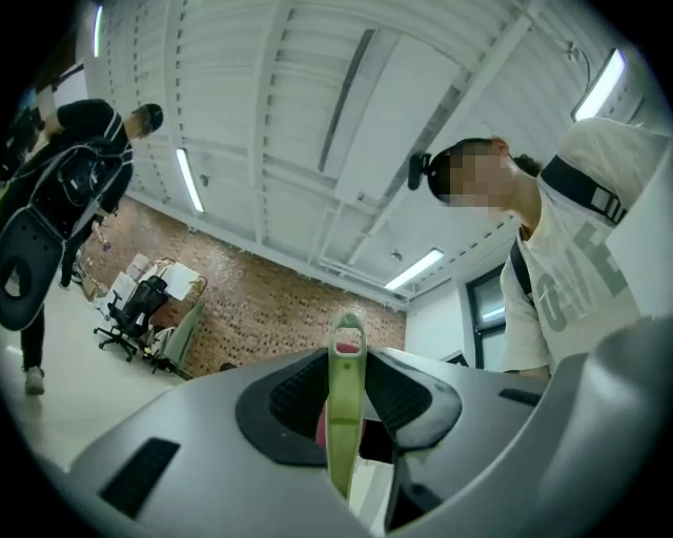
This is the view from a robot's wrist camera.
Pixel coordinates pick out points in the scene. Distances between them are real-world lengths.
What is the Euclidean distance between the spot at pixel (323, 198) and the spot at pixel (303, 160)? 57 centimeters
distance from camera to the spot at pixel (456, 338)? 194 centimeters
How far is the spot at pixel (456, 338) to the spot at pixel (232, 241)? 430 centimeters
